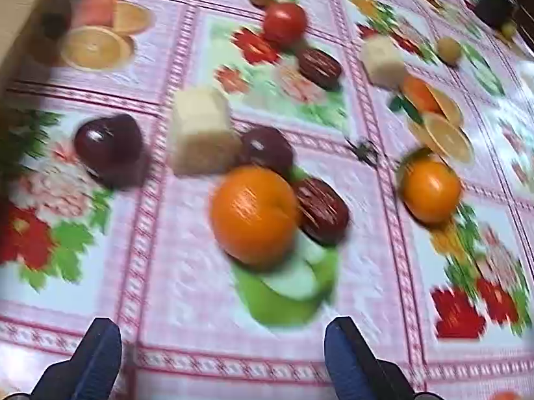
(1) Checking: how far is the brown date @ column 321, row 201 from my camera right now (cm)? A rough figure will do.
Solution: I'd say 17 centimeters.
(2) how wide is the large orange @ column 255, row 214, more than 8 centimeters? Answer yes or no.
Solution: No.
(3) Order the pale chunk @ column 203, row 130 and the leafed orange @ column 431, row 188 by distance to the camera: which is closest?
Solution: The pale chunk is nearer.
